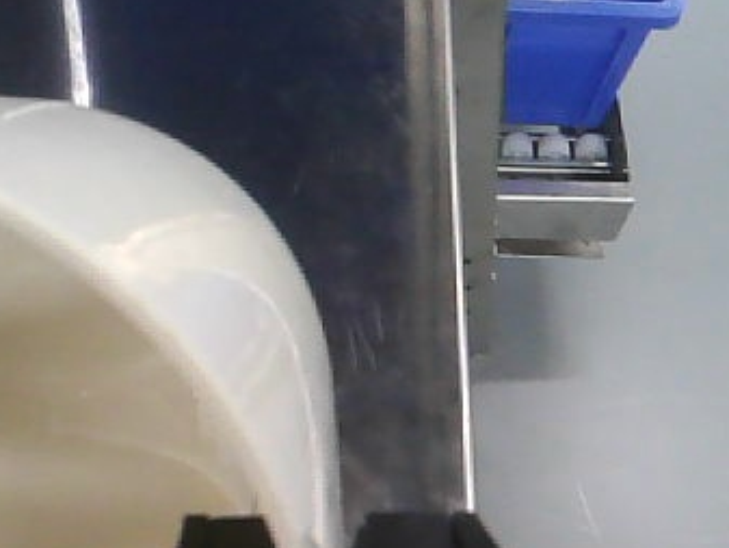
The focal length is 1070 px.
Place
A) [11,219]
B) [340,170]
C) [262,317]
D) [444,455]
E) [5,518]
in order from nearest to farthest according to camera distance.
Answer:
1. [11,219]
2. [262,317]
3. [5,518]
4. [444,455]
5. [340,170]

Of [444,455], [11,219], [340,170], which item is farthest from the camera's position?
[340,170]

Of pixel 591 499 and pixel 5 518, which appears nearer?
pixel 5 518

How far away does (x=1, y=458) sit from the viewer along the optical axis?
0.170 m

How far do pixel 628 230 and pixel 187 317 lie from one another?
119.1 centimetres

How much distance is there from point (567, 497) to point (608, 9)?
47.3cm

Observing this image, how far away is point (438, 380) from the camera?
0.859 ft

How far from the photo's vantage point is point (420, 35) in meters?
0.336

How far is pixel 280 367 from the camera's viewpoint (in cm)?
11.0

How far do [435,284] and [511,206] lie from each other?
0.739m

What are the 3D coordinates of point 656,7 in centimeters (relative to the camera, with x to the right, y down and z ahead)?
(25.4, -23.2, 95.1)

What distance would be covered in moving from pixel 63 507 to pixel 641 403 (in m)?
1.018

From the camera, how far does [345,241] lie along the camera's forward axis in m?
0.285

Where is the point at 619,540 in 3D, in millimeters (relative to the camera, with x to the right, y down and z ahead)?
(249, 260, 1049)

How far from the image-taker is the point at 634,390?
1.132 m

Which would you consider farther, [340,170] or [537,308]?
[537,308]

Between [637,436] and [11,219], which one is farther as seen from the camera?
[637,436]

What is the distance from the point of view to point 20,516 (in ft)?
0.551

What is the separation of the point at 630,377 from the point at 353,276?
91.3cm

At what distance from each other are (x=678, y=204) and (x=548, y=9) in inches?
15.76

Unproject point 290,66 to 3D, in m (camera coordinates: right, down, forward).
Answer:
(-0.021, -0.061, 0.314)

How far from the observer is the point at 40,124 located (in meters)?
0.118

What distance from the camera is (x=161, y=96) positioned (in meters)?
0.311
